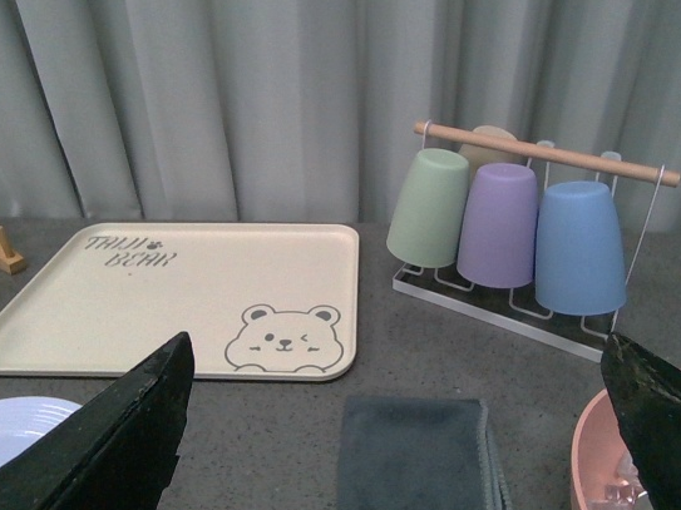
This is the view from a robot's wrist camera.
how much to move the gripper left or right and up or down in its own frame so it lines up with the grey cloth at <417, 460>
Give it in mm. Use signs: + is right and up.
[43, -265]

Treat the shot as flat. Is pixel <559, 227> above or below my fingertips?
above

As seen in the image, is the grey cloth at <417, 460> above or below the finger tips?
below

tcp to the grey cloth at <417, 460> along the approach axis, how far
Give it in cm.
16.3

